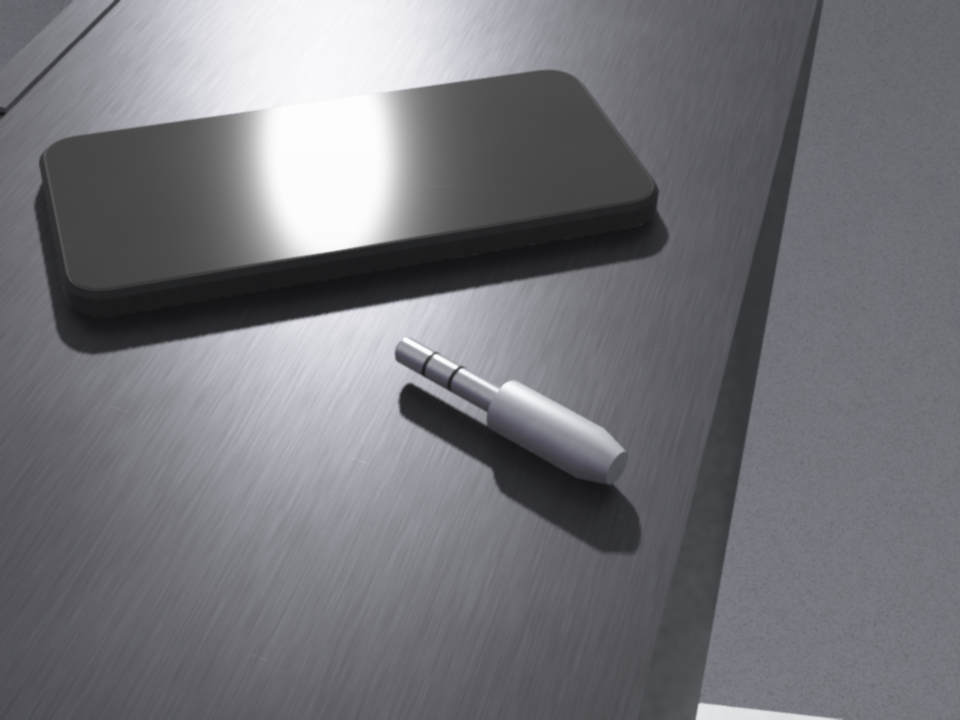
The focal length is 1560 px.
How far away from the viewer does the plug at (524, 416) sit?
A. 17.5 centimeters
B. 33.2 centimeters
B
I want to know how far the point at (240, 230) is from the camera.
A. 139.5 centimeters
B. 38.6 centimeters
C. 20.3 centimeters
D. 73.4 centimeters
B
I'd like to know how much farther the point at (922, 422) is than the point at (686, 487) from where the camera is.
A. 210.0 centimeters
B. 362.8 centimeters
A
